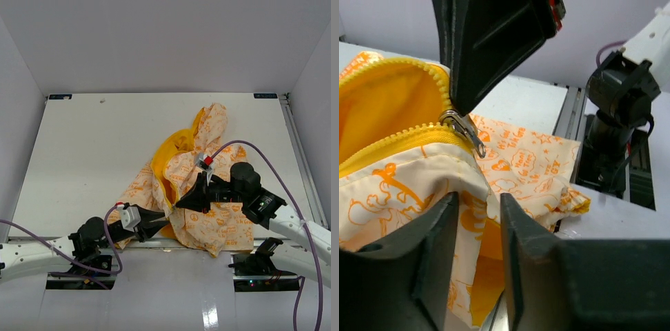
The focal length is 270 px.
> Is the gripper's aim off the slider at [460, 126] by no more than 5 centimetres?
yep
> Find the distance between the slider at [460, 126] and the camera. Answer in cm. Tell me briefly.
It's roughly 14.7 centimetres from the lens.
